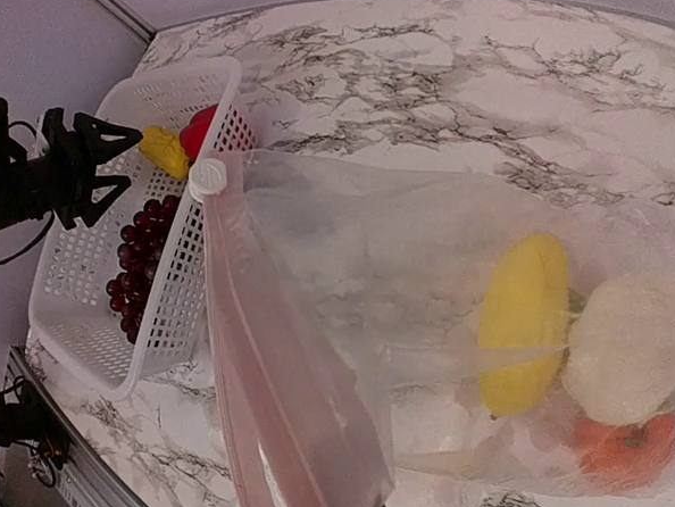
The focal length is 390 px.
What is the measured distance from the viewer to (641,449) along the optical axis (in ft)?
0.60

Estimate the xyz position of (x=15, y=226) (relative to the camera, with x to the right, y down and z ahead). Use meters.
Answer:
(-0.603, -0.050, 0.561)

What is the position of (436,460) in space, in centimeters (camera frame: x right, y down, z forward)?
(7.7, 15.8, 26.5)

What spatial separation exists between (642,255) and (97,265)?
0.62 metres

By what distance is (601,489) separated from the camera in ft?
0.69

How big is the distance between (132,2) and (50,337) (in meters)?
0.67

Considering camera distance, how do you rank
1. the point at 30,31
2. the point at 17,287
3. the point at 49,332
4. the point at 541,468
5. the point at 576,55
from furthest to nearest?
the point at 17,287, the point at 30,31, the point at 49,332, the point at 576,55, the point at 541,468

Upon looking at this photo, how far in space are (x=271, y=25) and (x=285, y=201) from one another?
1.080 ft

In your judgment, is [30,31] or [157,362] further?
[30,31]

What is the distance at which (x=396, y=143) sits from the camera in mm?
366

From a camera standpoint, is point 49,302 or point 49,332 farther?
point 49,302

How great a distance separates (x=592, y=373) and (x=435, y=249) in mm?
153

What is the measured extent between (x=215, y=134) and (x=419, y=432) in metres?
0.30

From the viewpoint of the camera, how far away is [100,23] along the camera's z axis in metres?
0.61

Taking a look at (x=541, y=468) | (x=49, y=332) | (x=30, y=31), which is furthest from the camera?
(x=30, y=31)

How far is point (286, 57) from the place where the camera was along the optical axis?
0.46m

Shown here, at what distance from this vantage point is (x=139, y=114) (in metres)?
0.47

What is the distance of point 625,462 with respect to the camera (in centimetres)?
19.1

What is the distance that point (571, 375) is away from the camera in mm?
198

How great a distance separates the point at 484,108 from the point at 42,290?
55.3cm

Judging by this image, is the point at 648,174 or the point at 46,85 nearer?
the point at 648,174

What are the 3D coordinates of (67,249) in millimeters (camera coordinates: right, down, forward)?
(-354, -5, 431)

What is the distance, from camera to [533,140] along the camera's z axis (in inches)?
12.27
